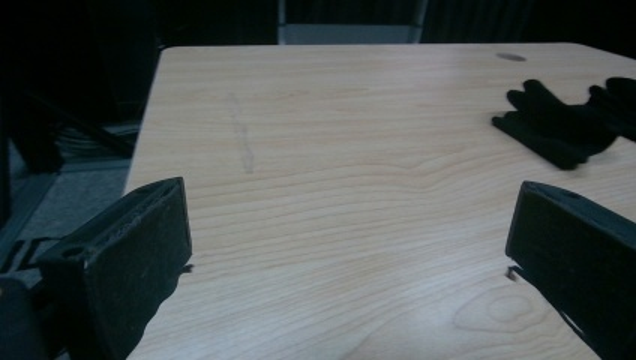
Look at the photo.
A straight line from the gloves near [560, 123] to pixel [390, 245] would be 8.3 in long.
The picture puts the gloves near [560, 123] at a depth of 11.0 in.
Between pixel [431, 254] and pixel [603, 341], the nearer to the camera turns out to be pixel [603, 341].
